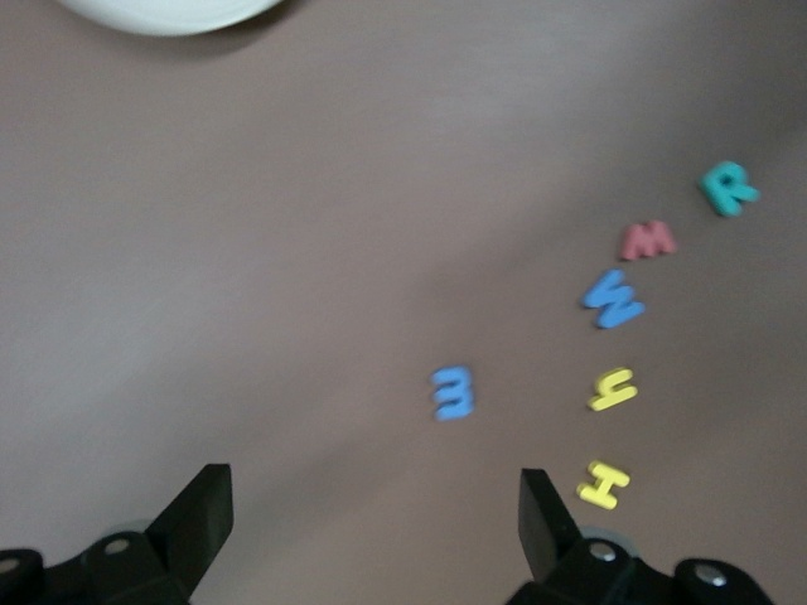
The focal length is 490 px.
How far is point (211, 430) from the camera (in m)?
0.351
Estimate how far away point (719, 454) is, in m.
0.385
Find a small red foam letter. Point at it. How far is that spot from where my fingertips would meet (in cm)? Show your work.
Where the fingertips would meet: pixel (376, 492), depth ≈ 16.4 cm
Small red foam letter: pixel (648, 240), depth ≈ 34.6 cm
Ahead = object depth − fingertip depth = 34.6 − 16.4 = 18.2 cm
Right of the fingertips ≈ 18.2 cm
Down from the fingertips ≈ -11.1 cm
Straight-line distance = √(ahead² + right² + down²) = √(18.2² + 18.2² + (-11.1)²) = 28.0 cm
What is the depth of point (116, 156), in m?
0.317
